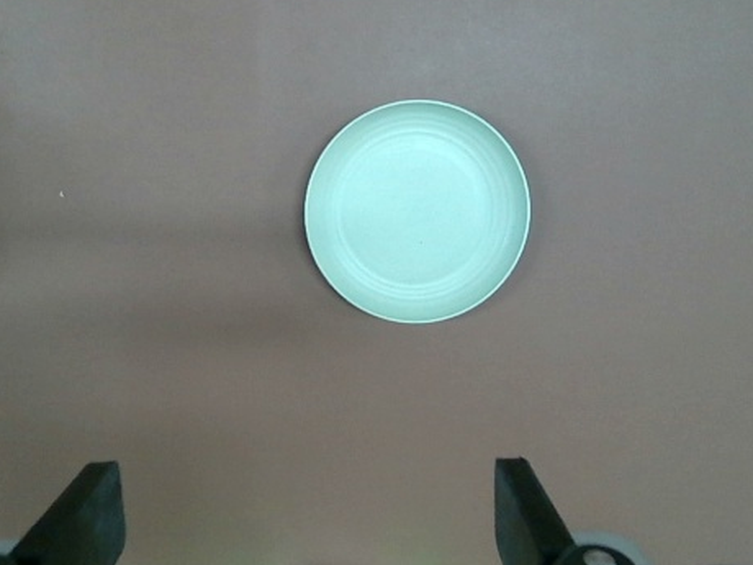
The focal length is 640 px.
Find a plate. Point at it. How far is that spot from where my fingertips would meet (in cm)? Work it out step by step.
Where the fingertips would meet: at (309, 470), depth ≈ 16.4 cm
Plate: at (418, 189), depth ≈ 64.7 cm
Ahead = object depth - fingertip depth = 64.7 - 16.4 = 48.3 cm
Right of the fingertips ≈ 7.9 cm
Down from the fingertips ≈ -11.2 cm
Total distance = √(ahead² + right² + down²) = √(48.3² + 7.9² + (-11.2)²) = 50.2 cm
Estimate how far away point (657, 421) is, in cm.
69.1
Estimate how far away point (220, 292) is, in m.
0.674
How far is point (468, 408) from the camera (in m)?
0.691
